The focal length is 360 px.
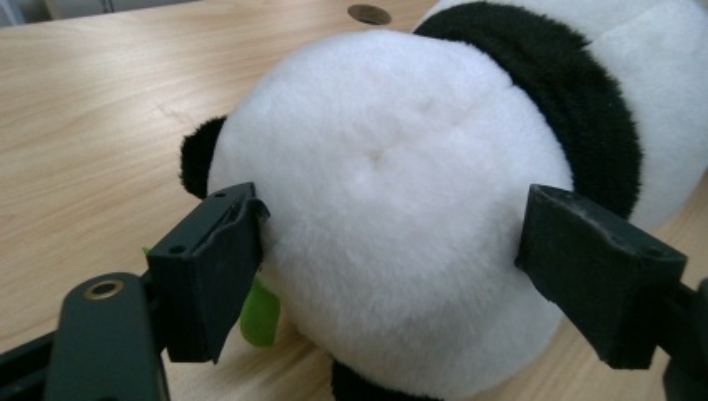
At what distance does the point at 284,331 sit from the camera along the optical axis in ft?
0.53

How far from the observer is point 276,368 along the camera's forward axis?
0.15m

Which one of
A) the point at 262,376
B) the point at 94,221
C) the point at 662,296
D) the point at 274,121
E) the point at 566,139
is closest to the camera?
the point at 662,296

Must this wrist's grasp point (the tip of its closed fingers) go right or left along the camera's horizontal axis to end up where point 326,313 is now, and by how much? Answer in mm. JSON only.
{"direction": "left", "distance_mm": 18}

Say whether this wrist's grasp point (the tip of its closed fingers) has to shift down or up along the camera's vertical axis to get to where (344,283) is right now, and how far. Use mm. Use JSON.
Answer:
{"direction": "down", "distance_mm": 22}

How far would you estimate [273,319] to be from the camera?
0.14m

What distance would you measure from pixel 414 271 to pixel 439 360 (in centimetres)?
3.1

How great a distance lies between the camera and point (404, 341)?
10.8 centimetres

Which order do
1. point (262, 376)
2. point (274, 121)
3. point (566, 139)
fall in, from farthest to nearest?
point (262, 376) > point (566, 139) > point (274, 121)

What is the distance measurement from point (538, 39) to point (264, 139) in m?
0.10

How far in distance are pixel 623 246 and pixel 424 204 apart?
0.05m

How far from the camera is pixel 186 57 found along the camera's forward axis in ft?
0.94

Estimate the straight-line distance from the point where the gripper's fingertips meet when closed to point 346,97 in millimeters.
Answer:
36

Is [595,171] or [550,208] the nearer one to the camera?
[550,208]

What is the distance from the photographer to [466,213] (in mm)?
97

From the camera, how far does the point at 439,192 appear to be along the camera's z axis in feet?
0.34

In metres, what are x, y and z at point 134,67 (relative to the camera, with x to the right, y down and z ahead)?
(-0.162, -0.099, 0.266)

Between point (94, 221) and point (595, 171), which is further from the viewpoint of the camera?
point (94, 221)

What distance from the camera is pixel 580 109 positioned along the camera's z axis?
121 mm

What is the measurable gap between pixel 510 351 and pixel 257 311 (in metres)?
0.09

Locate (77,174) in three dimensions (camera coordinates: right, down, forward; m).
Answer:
(-0.152, -0.014, 0.198)

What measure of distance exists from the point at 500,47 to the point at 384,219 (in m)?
0.07

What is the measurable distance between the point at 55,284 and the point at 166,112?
126 mm

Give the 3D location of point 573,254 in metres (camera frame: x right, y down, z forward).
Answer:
(0.045, 0.011, 0.074)

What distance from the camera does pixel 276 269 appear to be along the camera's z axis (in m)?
0.10

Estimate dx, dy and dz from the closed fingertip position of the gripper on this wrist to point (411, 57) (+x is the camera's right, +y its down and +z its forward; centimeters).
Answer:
(0.9, -4.9, 0.7)
